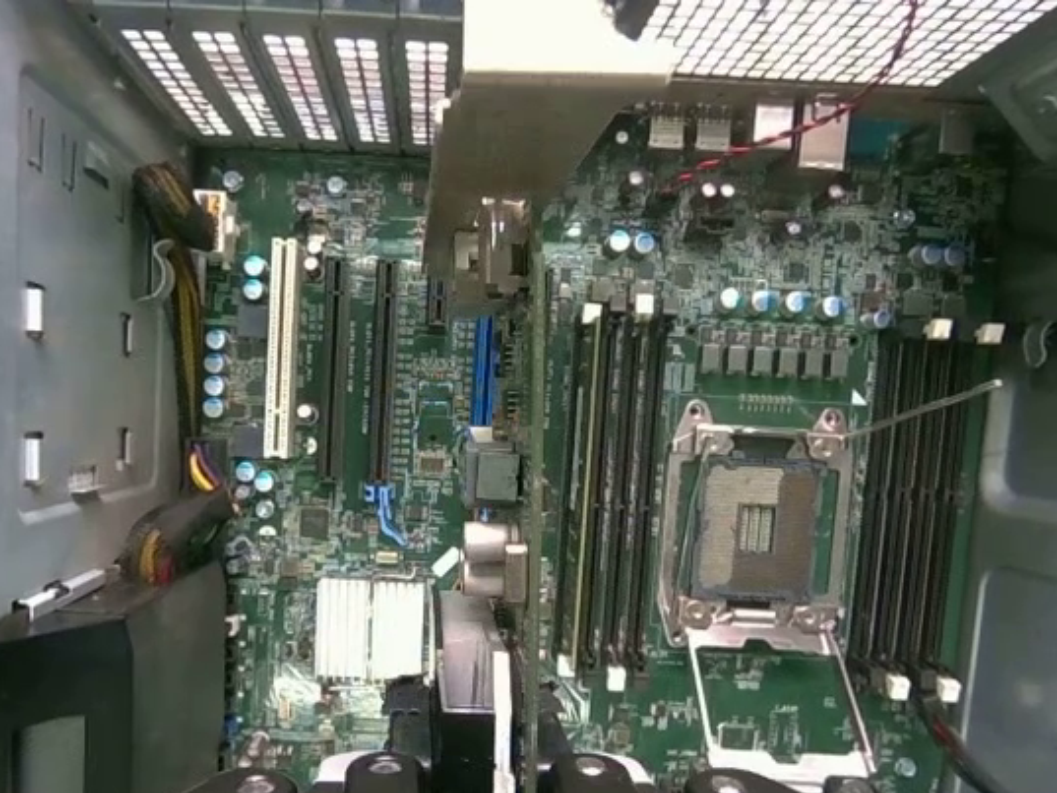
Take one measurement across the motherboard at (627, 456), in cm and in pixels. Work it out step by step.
Real span ≈ 31.7 cm
Edge pixels: (204, 423), (973, 483)
Span in the image = √((973 − 204)² + (483 − 423)²) = 771 px
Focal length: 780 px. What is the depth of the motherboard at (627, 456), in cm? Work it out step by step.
Depth = focal length × real span / span in the image = 780 × 31.7 / 771 = 32.1 cm
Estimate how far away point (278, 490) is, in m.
0.319
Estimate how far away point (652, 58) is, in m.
0.082
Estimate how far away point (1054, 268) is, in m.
0.286
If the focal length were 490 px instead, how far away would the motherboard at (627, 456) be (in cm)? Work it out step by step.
Depth = focal length × real span / span in the image = 490 × 31.7 / 771 = 20.1 cm
